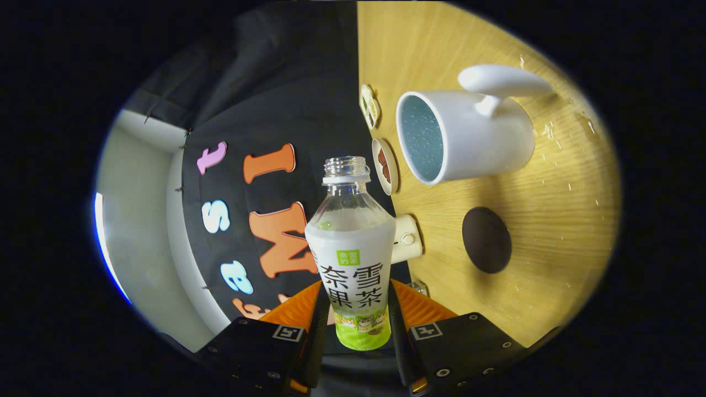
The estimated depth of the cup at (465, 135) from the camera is 81 millimetres.
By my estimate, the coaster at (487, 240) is 207 millimetres from the camera.
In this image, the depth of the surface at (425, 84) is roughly 224 millimetres.
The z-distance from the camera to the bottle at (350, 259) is 98 millimetres.
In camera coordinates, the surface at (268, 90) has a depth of 796 millimetres.
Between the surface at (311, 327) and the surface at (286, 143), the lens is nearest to the surface at (311, 327).
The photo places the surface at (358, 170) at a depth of 108 millimetres.
